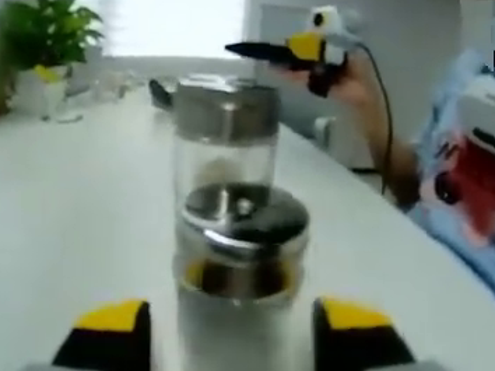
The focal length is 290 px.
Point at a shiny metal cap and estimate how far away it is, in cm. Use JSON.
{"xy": [220, 108], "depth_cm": 12.7}
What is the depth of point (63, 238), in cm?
20.3
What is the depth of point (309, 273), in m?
0.195
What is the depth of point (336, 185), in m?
0.353
